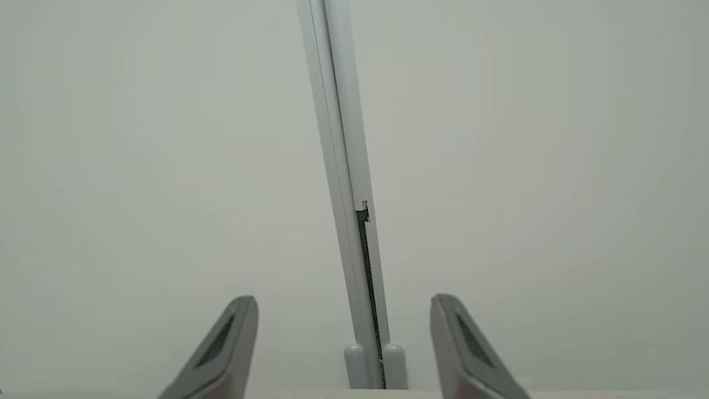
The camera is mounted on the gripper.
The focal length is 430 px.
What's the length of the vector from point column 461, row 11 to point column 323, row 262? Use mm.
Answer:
422 millimetres
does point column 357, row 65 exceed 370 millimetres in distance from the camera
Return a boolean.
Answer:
True
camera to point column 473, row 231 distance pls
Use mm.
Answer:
675 millimetres
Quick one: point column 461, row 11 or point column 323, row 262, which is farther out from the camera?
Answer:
Point column 323, row 262
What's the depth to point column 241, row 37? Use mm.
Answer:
689 millimetres
